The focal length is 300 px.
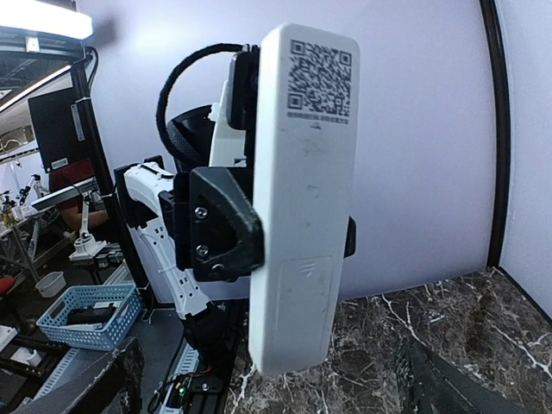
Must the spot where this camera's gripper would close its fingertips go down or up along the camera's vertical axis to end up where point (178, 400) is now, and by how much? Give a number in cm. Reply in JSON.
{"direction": "down", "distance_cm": 32.9}

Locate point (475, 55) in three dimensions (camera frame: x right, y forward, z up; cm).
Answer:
(49.9, 52.3, 36.5)

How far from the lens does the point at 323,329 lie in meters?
0.122

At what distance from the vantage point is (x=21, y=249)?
2.451 metres

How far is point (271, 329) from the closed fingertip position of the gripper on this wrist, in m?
0.023

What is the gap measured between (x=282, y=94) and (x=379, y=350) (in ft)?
1.906

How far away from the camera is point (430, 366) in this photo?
0.229ft

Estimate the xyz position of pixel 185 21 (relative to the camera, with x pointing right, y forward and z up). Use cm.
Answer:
(-17.9, 54.1, 40.7)

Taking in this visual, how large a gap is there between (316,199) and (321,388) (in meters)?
0.499

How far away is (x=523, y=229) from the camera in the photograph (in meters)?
0.547

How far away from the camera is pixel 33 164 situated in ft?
9.741

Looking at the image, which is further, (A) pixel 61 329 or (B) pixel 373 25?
(A) pixel 61 329

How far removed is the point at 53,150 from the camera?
0.687 metres

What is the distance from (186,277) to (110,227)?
104.0cm

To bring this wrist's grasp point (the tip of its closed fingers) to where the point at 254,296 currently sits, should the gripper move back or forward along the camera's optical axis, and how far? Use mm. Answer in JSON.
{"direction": "forward", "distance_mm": 29}

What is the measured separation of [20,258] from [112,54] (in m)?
3.249

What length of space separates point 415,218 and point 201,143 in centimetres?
59.5

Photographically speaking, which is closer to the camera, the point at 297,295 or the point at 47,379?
the point at 297,295

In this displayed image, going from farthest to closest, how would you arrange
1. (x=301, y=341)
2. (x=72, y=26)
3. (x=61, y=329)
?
1. (x=61, y=329)
2. (x=72, y=26)
3. (x=301, y=341)

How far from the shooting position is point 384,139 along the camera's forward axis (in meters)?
0.610

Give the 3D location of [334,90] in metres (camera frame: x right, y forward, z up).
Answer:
(0.024, 0.101, 0.043)

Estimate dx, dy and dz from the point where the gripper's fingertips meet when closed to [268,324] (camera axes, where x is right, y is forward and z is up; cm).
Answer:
(0.0, 2.2, 0.4)

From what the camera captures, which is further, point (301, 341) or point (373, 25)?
point (373, 25)

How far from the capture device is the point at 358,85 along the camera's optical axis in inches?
4.09

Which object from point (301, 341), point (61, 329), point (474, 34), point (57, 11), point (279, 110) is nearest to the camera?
point (279, 110)

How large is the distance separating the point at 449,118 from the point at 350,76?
2.111 ft

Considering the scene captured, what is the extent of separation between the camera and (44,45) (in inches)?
16.02
